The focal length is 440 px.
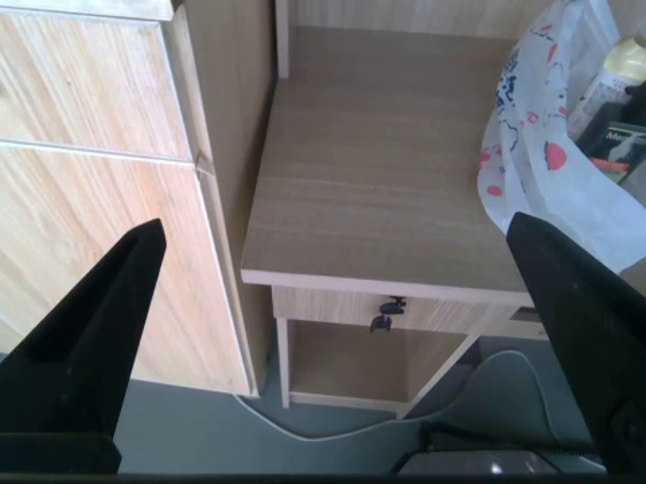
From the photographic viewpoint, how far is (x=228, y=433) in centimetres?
101.6

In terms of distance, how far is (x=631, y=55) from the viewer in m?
0.479

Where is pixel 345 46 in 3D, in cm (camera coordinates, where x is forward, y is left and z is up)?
(70.6, -3.3, 30.3)

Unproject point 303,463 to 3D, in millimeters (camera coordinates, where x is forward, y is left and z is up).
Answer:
(995, 46, -496)

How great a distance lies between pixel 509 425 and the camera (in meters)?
1.073

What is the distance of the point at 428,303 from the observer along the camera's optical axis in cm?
53.2

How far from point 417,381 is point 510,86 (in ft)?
1.909

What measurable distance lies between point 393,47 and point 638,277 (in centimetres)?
46.0

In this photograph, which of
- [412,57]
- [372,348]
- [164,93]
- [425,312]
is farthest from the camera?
[372,348]

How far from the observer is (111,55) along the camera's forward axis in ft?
1.015

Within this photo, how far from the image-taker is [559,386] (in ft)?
3.736

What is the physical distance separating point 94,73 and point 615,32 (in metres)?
0.600

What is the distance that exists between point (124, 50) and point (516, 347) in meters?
1.166

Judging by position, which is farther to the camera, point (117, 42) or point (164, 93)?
point (164, 93)

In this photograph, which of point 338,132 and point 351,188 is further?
point 338,132

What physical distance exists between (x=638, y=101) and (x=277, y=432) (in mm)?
906

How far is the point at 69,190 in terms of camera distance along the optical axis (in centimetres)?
44.2

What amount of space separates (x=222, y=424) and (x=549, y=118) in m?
0.911

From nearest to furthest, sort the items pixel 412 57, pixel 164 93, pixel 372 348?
pixel 164 93 < pixel 412 57 < pixel 372 348

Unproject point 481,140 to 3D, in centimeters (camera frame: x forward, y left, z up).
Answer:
(60.1, -20.3, 13.1)

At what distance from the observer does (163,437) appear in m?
1.000

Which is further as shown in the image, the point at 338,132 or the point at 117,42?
the point at 338,132

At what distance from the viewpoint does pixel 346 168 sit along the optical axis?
1.812 feet
